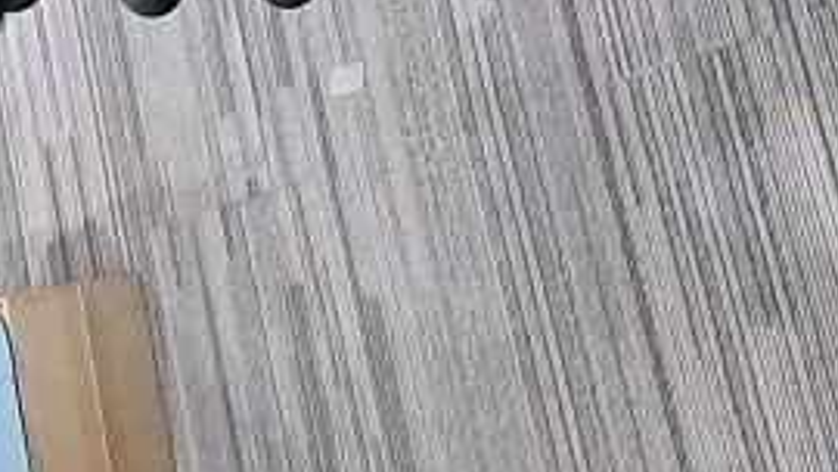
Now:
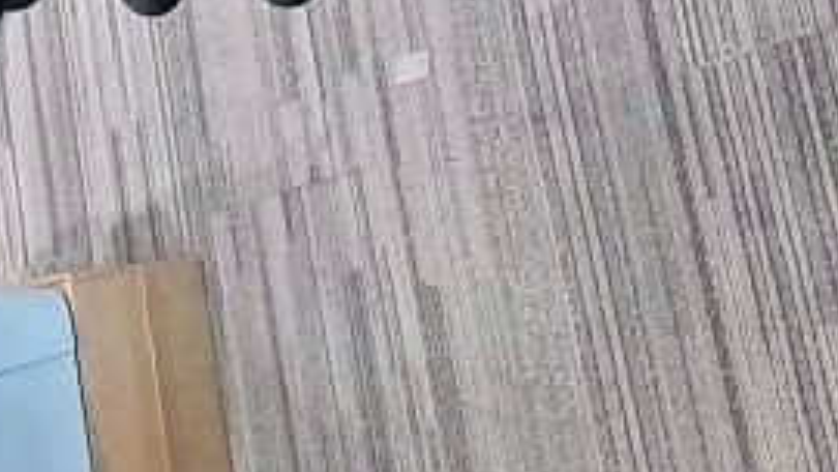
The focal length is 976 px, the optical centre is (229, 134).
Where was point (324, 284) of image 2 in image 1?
[266, 298]
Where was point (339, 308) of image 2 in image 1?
[282, 322]
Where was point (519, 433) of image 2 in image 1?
[462, 442]
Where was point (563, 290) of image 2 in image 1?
[500, 298]
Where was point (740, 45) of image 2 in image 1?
[662, 55]
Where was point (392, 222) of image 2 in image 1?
[331, 235]
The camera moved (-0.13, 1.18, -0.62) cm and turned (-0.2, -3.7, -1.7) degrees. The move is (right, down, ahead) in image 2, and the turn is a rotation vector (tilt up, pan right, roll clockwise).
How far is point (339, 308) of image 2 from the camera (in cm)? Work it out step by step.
Same point in image 1: (282, 322)
Lens distortion: small
With the camera's turn undone = (282, 322) rotated by (0.2, 3.7, 1.7) degrees = (340, 322)
Parallax in y = 322 - 308 = 14 px
Pixels from centre = 322 - 134 = 188 px
Depth = (focal length * move down - pixels from centre * move ahead) / parallax = (976 * 1.18 - 188 * (-0.62)) / 14 = (1151.68 - (-116.56)) / 14 = 1268.24 / 14 = 90.6 cm
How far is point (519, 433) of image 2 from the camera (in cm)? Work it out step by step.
Same point in image 1: (462, 442)
Lens distortion: small
With the camera's turn undone = (462, 442) rotated by (0.2, 3.7, 1.7) degrees = (520, 451)
Parallax in y = 451 - 433 = 18 px
Pixels from centre = 451 - 134 = 317 px
Depth = (focal length * move down - pixels from centre * move ahead) / parallax = (976 * 1.18 - 317 * (-0.62)) / 18 = (1151.68 - (-196.54)) / 18 = 1348.22 / 18 = 74.9 cm
